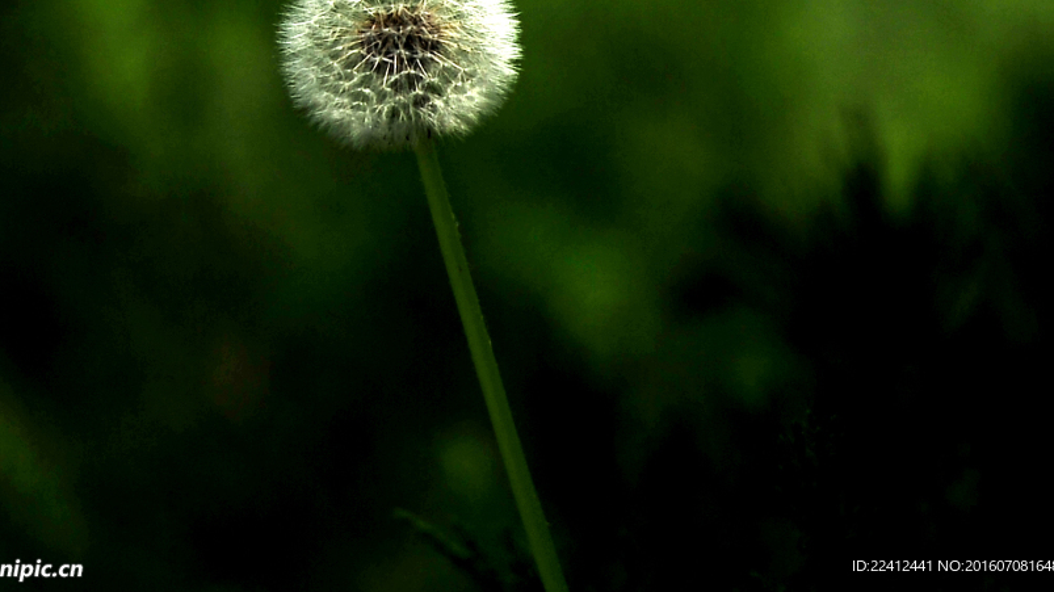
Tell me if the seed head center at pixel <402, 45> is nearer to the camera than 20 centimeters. no
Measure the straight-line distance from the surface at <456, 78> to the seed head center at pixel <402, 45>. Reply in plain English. It comes to 1.2 centimeters.
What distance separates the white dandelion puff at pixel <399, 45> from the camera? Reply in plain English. 28.5 centimeters, roughly.
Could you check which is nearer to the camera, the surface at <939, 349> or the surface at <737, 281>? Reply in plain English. Looks like the surface at <939, 349>.
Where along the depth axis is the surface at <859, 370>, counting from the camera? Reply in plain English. Around 31.3 centimeters.
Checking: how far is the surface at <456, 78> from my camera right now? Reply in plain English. Maybe 28.4 centimeters.
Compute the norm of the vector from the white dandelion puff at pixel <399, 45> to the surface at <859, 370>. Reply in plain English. Best guess: 11.6 centimeters.
